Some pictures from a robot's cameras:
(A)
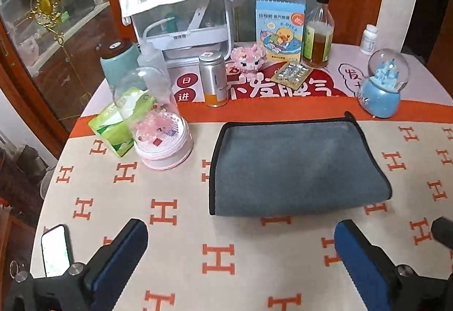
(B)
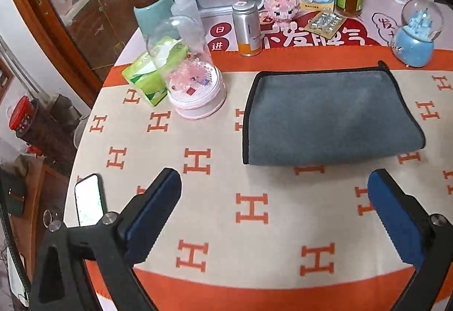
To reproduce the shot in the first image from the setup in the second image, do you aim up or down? up
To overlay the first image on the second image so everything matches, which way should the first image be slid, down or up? up
